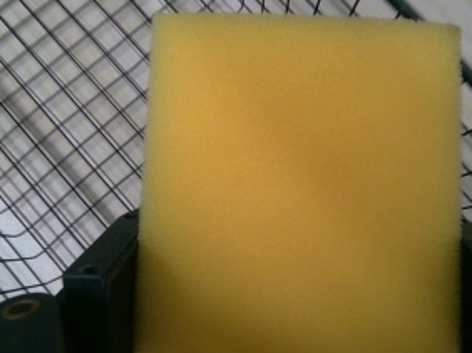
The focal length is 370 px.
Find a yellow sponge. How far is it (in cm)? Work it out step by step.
Pixel: (300, 208)
Edges: (141, 207), (459, 207)
Apparent size = 459 - 141 = 318 px
True size ≈ 6.5 cm
Depth = focal length · true size / apparent size = 370 · 6.5 / 318 = 7.6 cm
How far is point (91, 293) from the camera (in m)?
0.063
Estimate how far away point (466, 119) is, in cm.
17.4
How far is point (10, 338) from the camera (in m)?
0.055
